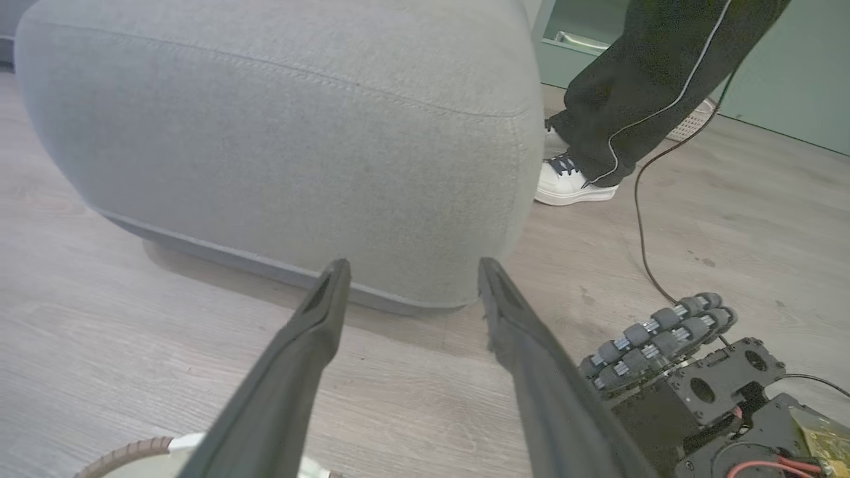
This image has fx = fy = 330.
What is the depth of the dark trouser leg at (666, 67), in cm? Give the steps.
Actual size ~ 19.5 cm
Edge pixels: (624, 25), (701, 102)
Size in pixels = sqrt((701 - 624)**2 + (102 - 25)**2) = 109 px
Depth = focal length * actual size / size in pixels = 330 * 19.5 / 109 = 59.0 cm
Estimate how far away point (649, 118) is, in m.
0.631
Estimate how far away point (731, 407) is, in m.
0.293
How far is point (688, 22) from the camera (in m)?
0.485
